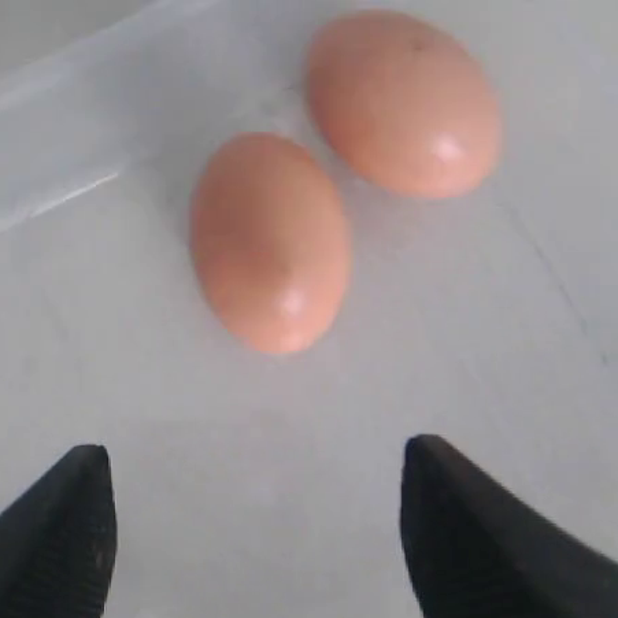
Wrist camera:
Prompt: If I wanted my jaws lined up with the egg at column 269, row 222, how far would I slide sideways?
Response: 0.5 cm right

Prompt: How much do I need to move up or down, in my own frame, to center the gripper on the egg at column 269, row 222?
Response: 3.2 cm up

